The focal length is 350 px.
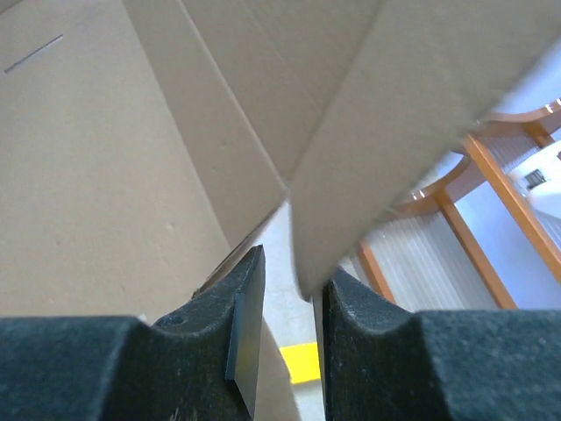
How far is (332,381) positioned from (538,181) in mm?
267

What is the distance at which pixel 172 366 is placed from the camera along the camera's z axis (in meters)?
0.045

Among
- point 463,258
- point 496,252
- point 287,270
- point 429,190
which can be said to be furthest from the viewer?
point 496,252

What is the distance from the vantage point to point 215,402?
6.5 cm

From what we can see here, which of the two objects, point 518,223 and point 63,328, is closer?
point 63,328

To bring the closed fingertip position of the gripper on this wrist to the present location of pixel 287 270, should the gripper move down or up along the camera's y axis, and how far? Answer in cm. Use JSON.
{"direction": "down", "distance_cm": 3.9}

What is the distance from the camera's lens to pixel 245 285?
0.099m

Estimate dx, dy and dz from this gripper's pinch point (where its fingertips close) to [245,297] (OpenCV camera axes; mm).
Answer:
(-10, 6, -58)

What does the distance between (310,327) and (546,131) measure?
29.3cm

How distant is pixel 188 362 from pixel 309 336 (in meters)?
0.279

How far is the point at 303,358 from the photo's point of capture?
0.285 metres

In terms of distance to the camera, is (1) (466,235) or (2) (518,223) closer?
(2) (518,223)

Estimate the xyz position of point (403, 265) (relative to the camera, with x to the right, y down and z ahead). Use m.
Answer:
(0.137, 0.058, 0.400)

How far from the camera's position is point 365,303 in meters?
0.085

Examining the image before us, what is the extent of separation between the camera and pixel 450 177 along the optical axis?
1.243 feet

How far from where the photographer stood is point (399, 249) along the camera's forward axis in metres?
0.410

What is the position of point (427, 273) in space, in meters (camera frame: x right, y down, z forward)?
(0.167, 0.069, 0.407)

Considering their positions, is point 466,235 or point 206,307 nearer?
point 206,307

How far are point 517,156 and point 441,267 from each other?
0.166 meters

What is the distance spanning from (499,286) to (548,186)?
0.653 feet

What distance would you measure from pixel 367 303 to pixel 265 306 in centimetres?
23.8

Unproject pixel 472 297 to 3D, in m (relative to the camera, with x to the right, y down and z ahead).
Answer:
(0.222, 0.098, 0.406)

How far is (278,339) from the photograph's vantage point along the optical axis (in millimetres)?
300

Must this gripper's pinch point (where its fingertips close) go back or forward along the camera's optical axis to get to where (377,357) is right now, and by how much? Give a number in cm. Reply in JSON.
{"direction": "back", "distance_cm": 10.2}

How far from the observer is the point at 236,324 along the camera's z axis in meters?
0.077

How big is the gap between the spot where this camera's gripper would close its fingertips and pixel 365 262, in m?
0.224

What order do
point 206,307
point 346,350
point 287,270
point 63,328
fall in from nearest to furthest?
1. point 63,328
2. point 346,350
3. point 206,307
4. point 287,270
